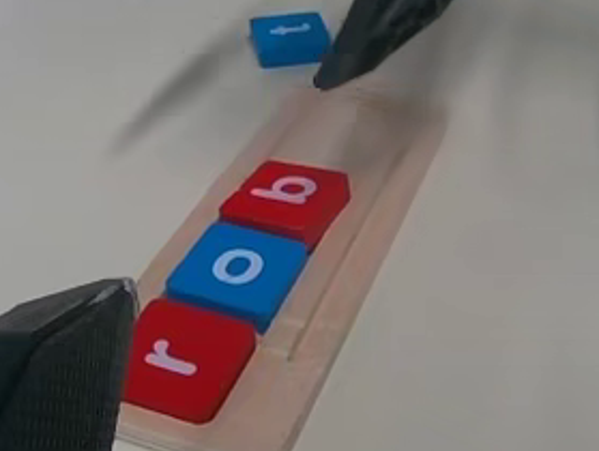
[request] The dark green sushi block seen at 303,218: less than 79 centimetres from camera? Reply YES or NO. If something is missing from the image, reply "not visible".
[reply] not visible
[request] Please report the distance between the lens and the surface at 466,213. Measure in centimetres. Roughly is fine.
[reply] 27 centimetres
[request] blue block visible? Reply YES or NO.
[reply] YES
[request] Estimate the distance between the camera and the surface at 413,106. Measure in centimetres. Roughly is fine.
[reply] 32 centimetres
